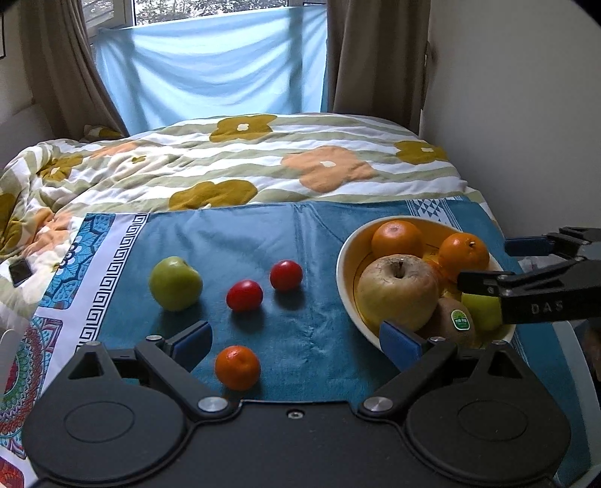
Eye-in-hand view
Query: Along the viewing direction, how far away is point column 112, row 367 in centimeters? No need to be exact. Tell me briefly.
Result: 7 cm.
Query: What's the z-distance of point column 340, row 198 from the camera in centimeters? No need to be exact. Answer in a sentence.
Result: The depth is 75 cm.
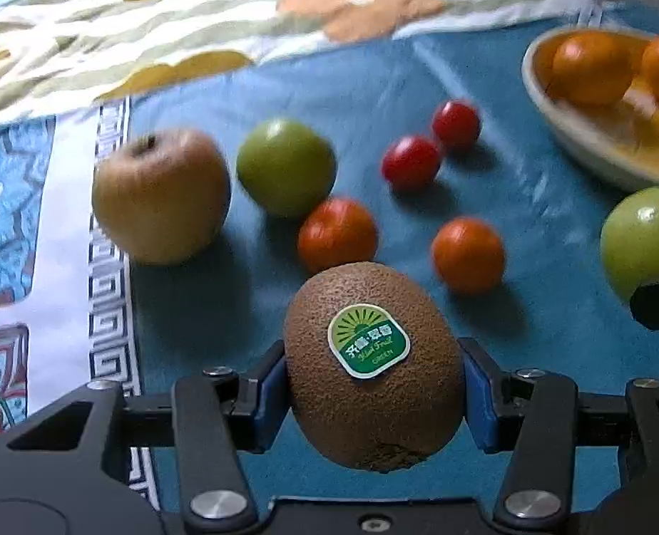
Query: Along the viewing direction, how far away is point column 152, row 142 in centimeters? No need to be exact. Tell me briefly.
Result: 26 cm.
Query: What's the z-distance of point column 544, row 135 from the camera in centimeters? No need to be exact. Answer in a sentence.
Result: The depth is 32 cm.
